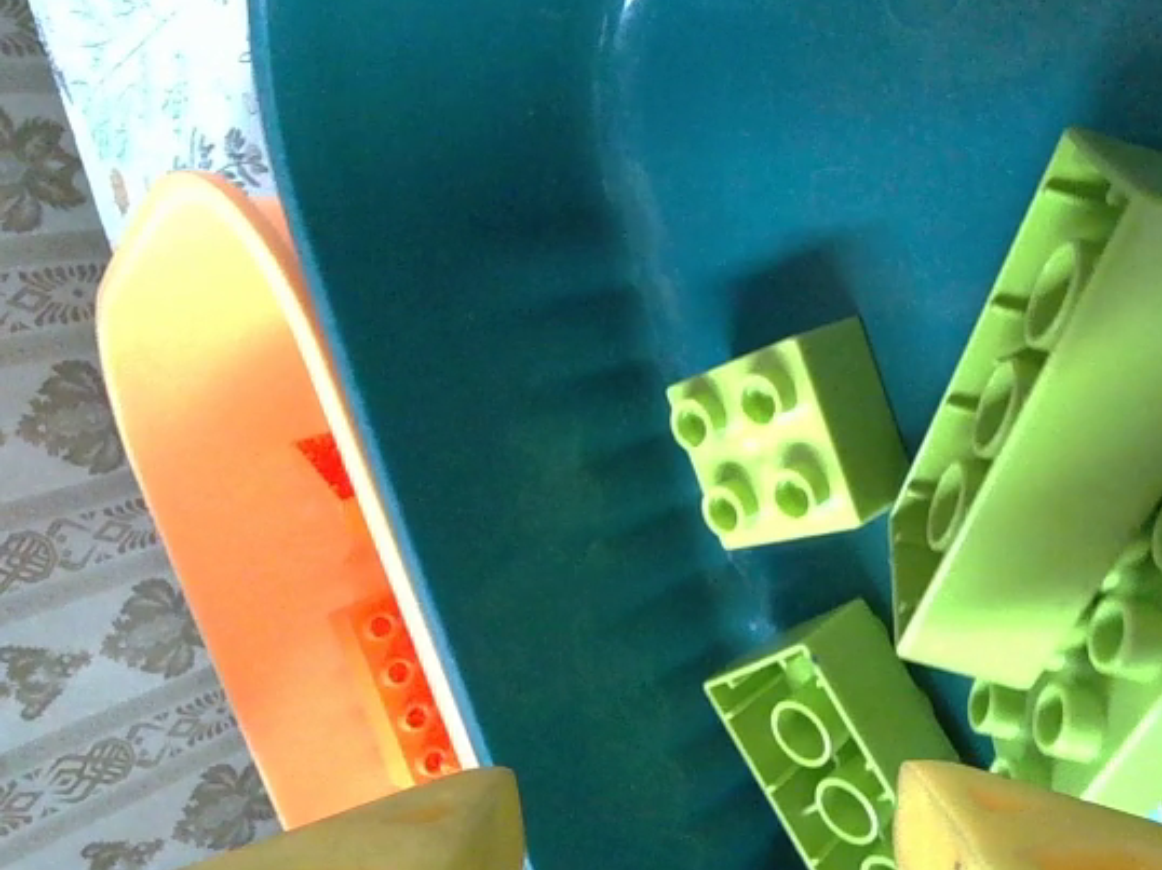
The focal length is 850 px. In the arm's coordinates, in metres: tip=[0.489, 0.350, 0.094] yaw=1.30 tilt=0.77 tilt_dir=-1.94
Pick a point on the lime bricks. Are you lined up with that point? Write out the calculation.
Lime bricks: at (1091, 417)
Spot straight below the gripper: (884, 665)
Gap right in the picture ≈ 0.022 m
Gap up in the picture ≈ 0.040 m
Picture right, in the arm's axes = (cos(yaw), sin(yaw)) = (cos(1.30), sin(1.30)) = (0.267, 0.964)
Picture up, in the arm's axes = (-sin(yaw), cos(yaw)) = (-0.964, 0.267)
Move = gap right × picture right + gap up × picture up = 0.022 × (0.267, 0.964) + 0.040 × (-0.964, 0.267) = (-0.033, 0.032) m
New position = tip + move = (0.489, 0.350) + (-0.033, 0.032) = (0.456, 0.382) m
Distance to move = √((-0.033)² + 0.032²) = 0.046 m
Lined up (within 0.02 m)? 0.046 ≥ 0.02, so no
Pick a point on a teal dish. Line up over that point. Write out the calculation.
Teal dish: at (476, 288)
Spot straight below the gripper: (884, 665)
Gap right in the picture ≈ -0.083 m
Gap up in the picture ≈ 0.045 m
Picture right, in the arm's axes = (cos(yaw), sin(yaw)) = (cos(1.30), sin(1.30)) = (0.267, 0.964)
Picture up, in the arm's axes = (-sin(yaw), cos(yaw)) = (-0.964, 0.267)
Move = gap right × picture right + gap up × picture up = -0.083 × (0.267, 0.964) + 0.045 × (-0.964, 0.267) = (-0.066, -0.068) m
New position = tip + move = (0.489, 0.350) + (-0.066, -0.068) = (0.423, 0.282) m
Distance to move = √((-0.066)² + (-0.068)²) = 0.095 m
Lined up to begin with (within 0.02 m)? 0.095 ≥ 0.02, so no
